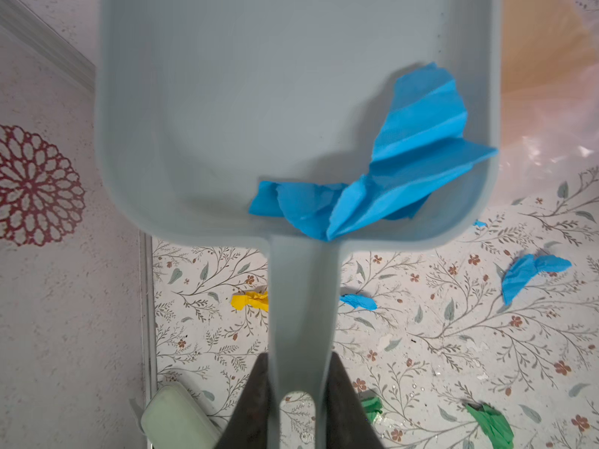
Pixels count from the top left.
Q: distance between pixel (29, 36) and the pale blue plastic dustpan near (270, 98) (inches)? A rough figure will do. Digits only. 23
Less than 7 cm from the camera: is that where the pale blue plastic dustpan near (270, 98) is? No
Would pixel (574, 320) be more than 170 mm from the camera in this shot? Yes
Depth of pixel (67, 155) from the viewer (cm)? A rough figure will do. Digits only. 44
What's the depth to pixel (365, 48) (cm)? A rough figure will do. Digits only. 9
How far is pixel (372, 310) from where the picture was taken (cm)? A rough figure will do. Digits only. 41
